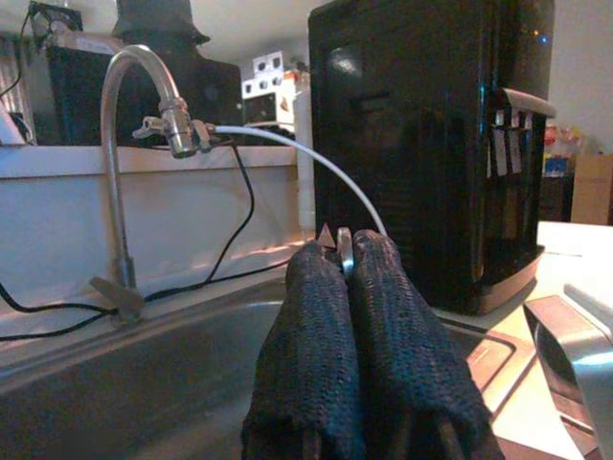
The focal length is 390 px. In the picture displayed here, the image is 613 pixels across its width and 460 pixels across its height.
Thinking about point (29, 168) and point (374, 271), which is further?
point (29, 168)

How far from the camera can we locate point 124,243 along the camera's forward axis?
0.497 m

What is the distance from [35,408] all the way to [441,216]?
51.8 centimetres

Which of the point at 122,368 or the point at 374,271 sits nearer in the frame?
the point at 374,271

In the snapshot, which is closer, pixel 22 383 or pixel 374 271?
pixel 374 271

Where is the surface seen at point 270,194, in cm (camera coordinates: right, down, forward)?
(-7.5, -7.3, 74.7)

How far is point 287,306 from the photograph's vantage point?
7.2cm

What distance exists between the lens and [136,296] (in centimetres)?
49.8

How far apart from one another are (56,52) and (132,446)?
54.0cm

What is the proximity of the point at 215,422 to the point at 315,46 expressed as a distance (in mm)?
581

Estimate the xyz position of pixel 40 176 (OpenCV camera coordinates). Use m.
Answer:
(-0.325, -0.068, 0.466)

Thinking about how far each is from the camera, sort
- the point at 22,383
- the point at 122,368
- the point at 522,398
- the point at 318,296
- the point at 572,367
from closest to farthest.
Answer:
the point at 318,296
the point at 572,367
the point at 522,398
the point at 22,383
the point at 122,368

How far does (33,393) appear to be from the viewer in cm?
41.4

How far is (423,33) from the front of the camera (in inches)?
18.63

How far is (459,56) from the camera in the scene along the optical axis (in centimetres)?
45.2

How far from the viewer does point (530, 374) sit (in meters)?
0.386

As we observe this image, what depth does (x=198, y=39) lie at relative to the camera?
0.719 m

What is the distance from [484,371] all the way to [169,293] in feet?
1.487

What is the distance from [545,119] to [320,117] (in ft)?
1.155

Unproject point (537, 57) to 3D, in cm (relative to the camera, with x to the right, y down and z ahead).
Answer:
(31.3, -24.1, 52.7)

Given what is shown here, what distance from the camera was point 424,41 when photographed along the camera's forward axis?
0.475 meters

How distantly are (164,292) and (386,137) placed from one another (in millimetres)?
406

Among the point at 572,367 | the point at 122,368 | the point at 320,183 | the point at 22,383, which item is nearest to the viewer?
the point at 572,367
